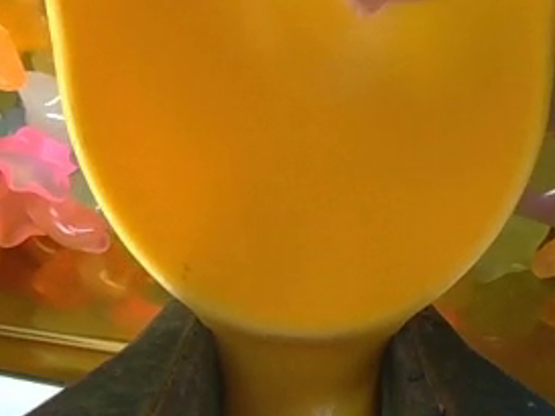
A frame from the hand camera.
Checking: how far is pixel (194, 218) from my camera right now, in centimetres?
Looks like 11.7 centimetres.
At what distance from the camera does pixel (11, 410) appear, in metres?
0.397 metres, roughly.
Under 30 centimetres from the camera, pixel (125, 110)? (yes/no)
yes
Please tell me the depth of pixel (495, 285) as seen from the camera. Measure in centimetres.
The depth is 16.0 centimetres.
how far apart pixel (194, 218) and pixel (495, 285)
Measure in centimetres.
Straight line: 6.7 centimetres.
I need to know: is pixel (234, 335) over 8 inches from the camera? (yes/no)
no
